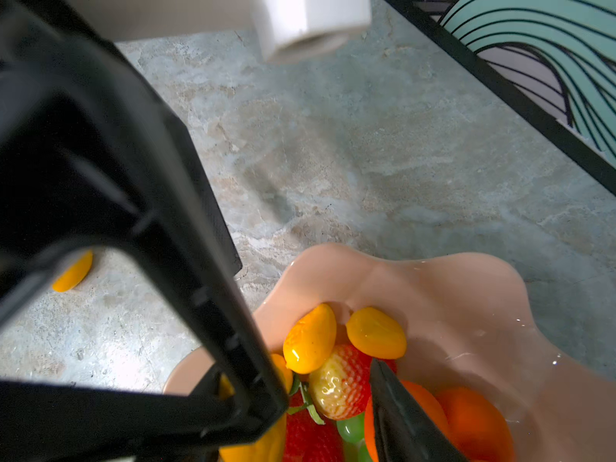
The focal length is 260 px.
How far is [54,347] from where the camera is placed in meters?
0.190

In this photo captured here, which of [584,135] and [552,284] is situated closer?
[552,284]

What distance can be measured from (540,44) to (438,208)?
0.167 m

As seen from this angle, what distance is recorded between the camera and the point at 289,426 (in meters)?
0.152

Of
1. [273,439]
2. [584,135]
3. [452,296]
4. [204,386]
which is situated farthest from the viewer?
[584,135]

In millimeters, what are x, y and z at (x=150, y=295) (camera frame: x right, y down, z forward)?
(-126, 48, 200)

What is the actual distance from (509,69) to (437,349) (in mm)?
257

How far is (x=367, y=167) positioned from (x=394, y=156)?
0.025 m

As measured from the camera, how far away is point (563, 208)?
220mm

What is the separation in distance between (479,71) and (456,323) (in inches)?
8.86

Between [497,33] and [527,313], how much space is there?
0.813ft

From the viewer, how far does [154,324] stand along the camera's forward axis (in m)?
0.195

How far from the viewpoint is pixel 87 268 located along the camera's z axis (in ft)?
0.662

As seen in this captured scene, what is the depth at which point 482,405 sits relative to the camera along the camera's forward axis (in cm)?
14.8

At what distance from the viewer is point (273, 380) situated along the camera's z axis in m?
0.065

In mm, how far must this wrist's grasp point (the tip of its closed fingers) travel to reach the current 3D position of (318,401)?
69

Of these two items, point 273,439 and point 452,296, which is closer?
point 273,439

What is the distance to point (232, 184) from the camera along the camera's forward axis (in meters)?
0.221

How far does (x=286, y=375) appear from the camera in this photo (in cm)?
15.1

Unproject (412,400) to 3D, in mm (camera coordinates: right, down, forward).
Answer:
(28, 43, 73)

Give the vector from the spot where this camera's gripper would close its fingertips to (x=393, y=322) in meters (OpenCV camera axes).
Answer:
(0.056, 0.001, 0.064)

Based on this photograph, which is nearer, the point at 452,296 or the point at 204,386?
the point at 204,386

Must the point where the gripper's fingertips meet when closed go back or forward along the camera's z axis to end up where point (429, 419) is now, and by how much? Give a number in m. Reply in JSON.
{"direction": "back", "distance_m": 0.028}

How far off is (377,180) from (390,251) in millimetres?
57

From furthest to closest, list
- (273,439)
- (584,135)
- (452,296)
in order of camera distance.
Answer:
1. (584,135)
2. (452,296)
3. (273,439)

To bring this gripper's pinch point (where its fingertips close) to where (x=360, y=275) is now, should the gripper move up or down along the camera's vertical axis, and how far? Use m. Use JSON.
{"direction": "up", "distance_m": 0.024}

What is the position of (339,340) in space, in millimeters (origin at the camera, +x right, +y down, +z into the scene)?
(19, 63, 163)
